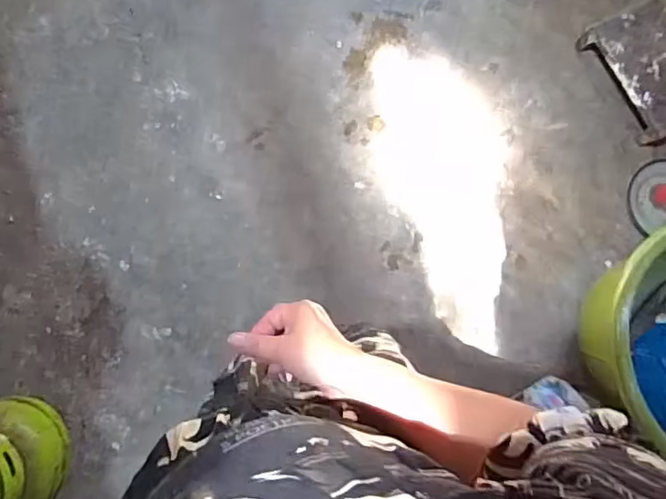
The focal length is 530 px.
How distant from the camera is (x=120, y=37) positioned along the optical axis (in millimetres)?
1300

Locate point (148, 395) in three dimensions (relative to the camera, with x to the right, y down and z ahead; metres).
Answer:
(-0.430, 0.326, 1.266)

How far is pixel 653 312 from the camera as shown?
1.287 m

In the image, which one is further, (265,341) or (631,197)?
(631,197)

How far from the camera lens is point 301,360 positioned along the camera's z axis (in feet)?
1.557

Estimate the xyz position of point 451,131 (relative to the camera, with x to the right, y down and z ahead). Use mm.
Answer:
(296, -306, 1353)

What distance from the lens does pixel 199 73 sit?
1.312 metres

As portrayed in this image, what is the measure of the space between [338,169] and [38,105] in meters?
0.784

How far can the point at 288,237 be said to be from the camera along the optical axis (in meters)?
1.287

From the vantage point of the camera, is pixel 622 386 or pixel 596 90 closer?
pixel 622 386

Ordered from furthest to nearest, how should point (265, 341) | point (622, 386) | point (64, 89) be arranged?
1. point (64, 89)
2. point (622, 386)
3. point (265, 341)

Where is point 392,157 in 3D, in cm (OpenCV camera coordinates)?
(14.4, -23.4, 132.2)

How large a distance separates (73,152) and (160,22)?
16.13 inches

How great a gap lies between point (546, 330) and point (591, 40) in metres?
0.720

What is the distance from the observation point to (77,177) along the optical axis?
1272mm

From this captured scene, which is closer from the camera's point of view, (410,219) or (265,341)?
(265,341)

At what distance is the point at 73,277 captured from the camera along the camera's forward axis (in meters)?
1.265

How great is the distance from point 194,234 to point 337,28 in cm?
64.9

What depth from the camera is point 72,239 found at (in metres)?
1.272

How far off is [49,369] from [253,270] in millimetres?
521

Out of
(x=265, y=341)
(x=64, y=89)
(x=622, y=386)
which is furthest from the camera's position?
(x=64, y=89)

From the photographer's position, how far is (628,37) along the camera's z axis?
128.0cm

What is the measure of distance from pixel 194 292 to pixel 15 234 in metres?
0.470
